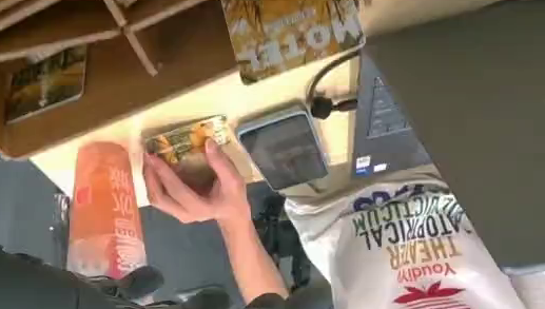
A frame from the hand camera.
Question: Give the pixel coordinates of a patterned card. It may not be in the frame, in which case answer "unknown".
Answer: <186, 139>

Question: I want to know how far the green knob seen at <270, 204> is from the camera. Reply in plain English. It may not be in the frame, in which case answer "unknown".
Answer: unknown

